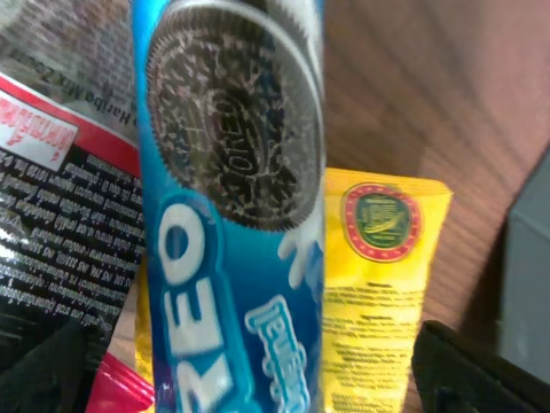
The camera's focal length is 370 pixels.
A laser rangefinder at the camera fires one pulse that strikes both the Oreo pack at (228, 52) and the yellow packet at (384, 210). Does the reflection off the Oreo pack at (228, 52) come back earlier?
Yes.

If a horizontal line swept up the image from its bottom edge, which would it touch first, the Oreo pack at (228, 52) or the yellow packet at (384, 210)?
The yellow packet.

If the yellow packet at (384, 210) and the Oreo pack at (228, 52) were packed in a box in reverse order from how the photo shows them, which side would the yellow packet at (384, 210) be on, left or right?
Left.

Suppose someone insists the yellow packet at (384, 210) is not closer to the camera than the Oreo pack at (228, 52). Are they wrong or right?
Right.

